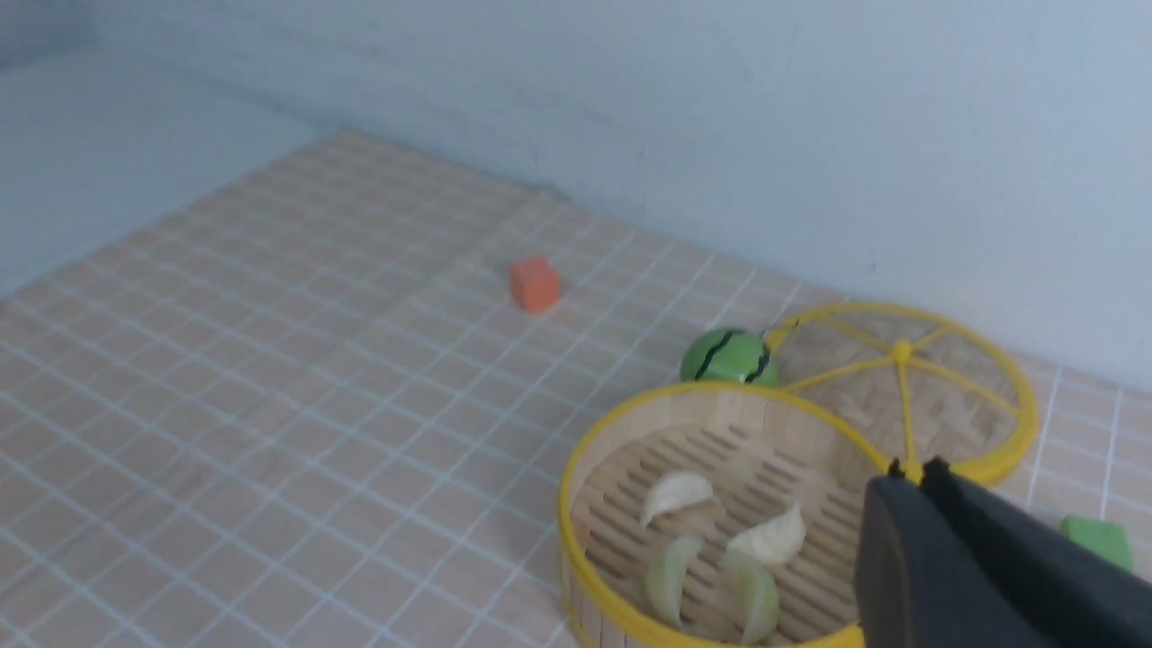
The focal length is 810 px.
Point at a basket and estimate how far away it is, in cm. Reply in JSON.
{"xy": [886, 363], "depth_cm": 68.1}
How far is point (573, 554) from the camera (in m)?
0.489
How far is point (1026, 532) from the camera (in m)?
0.092
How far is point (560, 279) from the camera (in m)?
0.854
